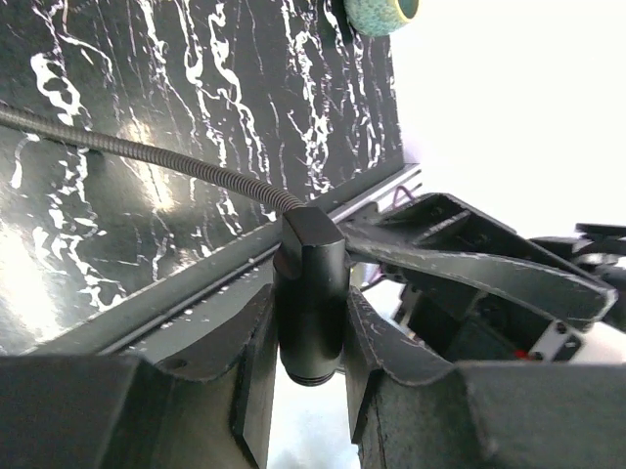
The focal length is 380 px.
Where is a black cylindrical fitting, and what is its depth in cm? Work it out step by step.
Position in the image: (311, 271)
Edge pixels: (275, 296), (346, 296)
Size in the image = 346 - 275 = 71 px
Physical size ~ 2.3 cm
Depth = focal length * physical size / size in the image = 380 * 2.3 / 71 = 12.3 cm
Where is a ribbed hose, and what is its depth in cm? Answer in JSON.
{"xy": [21, 119], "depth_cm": 26.4}
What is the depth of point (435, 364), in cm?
7.4
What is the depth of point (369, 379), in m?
0.071
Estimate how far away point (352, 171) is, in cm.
61.6
